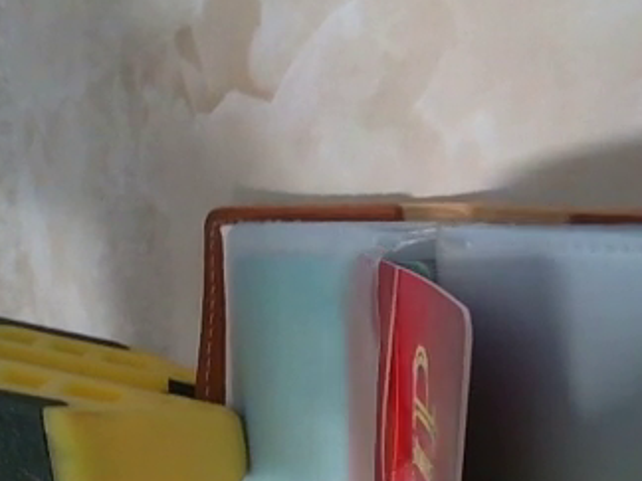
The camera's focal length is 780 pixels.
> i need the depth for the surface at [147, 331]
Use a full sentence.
The surface at [147, 331] appears at a camera distance of 8.6 inches.
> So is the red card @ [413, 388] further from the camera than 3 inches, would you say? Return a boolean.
true
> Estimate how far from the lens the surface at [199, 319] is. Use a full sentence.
The camera sees the surface at [199, 319] at a depth of 7.6 inches.
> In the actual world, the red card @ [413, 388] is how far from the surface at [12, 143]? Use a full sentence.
A straight line from the red card @ [413, 388] to the surface at [12, 143] would be 9.9 inches long.
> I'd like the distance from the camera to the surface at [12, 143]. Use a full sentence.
From the lens, the surface at [12, 143] is about 12.5 inches away.
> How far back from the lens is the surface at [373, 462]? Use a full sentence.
The surface at [373, 462] appears at a camera distance of 5.0 inches.
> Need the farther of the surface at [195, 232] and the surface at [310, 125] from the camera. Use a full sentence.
Measured from the camera, the farther of the surface at [195, 232] and the surface at [310, 125] is the surface at [195, 232].
